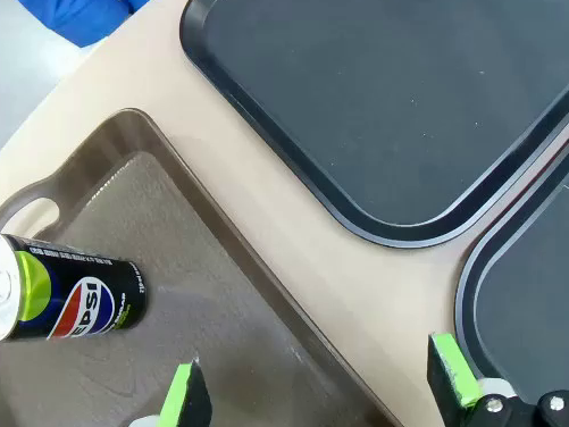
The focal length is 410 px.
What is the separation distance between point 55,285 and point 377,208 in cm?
18.2

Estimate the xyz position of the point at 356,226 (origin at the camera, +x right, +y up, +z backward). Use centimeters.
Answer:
(4.2, -0.8, -24.1)

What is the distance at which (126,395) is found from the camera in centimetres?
24.9

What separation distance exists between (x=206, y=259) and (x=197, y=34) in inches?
6.69

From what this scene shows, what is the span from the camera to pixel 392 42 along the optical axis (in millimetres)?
260

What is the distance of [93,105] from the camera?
0.983 ft

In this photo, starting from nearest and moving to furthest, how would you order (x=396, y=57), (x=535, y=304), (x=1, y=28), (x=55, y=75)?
(x=535, y=304) < (x=396, y=57) < (x=55, y=75) < (x=1, y=28)

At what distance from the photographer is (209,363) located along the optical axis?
0.798ft

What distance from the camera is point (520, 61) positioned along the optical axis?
0.240m

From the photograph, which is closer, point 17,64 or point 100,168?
point 100,168

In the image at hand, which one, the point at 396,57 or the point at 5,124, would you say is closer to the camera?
the point at 396,57

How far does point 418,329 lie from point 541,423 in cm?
15.2

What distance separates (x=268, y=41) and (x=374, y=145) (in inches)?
4.27

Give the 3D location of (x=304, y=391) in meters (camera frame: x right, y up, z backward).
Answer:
(0.012, -0.106, -0.230)

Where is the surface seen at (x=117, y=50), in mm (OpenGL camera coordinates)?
(-139, 136, -305)

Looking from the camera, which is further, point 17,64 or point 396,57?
point 17,64

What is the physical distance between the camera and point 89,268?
0.657ft

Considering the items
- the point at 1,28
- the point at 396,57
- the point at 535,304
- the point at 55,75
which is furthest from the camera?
the point at 1,28

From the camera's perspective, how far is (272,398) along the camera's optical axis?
23.3 centimetres

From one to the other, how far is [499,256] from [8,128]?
1495 millimetres

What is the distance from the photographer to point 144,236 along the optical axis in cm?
26.6

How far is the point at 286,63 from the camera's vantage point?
0.890ft

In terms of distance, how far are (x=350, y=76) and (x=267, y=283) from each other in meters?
0.144
